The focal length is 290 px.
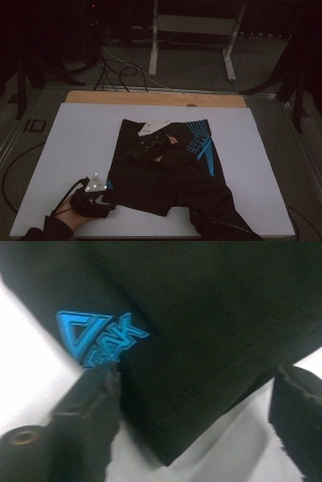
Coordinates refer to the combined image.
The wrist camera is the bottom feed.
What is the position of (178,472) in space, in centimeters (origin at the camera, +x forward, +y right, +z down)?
(10.1, 0.6, 4.0)

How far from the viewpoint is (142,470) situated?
101 millimetres

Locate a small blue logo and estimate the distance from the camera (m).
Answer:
(99, 338), 0.105 m

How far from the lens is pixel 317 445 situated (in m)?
0.07

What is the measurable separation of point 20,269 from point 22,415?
61 mm

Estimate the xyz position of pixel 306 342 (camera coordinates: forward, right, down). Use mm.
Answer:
(122, 63, -8)

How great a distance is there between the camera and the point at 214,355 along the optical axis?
110mm

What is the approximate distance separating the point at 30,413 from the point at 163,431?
53mm

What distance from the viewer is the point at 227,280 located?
0.13 m

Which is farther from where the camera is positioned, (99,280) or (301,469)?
(99,280)

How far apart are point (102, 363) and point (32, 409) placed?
37 millimetres

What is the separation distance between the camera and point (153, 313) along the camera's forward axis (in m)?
0.11

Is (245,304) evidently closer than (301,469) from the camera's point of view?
No

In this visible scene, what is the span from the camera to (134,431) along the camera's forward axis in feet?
0.33

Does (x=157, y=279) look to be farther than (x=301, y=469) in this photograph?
Yes

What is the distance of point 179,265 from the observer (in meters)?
0.13

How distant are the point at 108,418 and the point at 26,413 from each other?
0.153 ft

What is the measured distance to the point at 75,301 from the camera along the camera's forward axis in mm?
113
